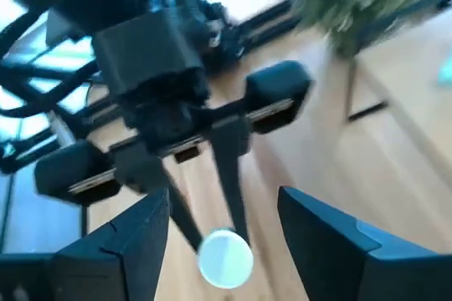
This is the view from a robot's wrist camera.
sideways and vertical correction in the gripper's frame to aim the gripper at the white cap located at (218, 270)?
0.3 centimetres left; 4.5 centimetres down

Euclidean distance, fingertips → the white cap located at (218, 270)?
4.5 centimetres

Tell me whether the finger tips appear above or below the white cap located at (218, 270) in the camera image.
above

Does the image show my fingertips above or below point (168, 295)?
above

